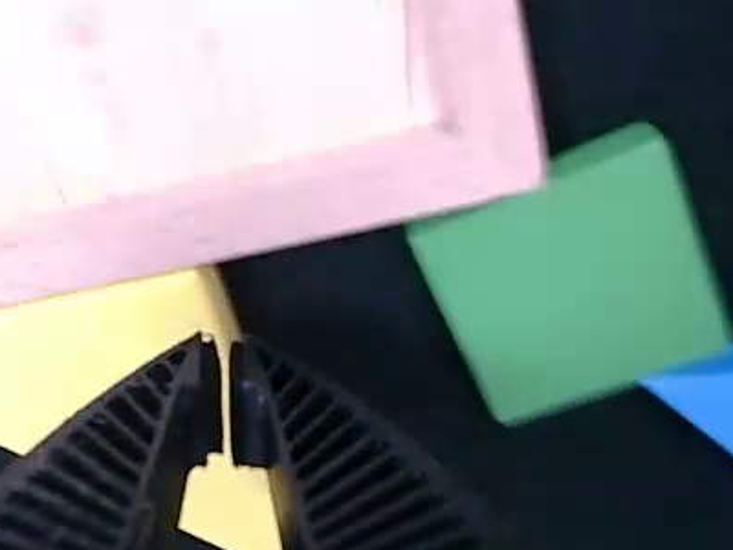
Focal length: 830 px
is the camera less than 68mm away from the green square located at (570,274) No
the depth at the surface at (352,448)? About 105mm from the camera.
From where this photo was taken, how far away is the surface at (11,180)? Looks like 128mm.
